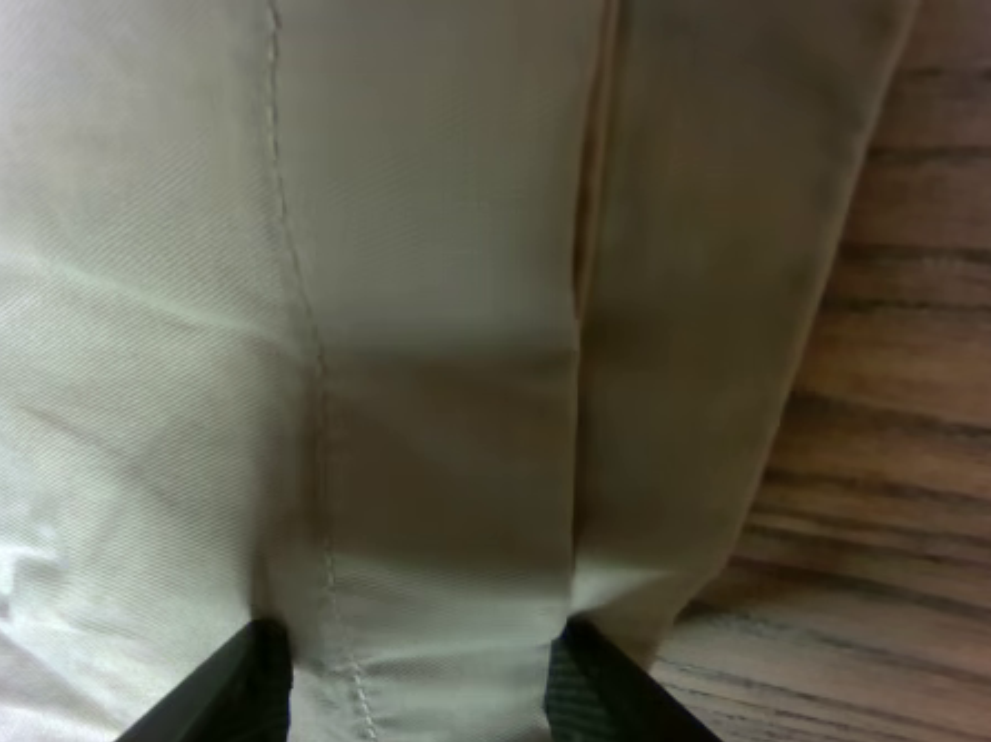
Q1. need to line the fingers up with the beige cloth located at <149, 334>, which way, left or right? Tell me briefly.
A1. The answer is left.

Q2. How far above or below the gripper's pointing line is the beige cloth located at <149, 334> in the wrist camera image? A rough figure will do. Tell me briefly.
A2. It's 42 mm up.

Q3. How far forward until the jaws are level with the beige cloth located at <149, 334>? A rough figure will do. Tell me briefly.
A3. The beige cloth located at <149, 334>: 8 mm.

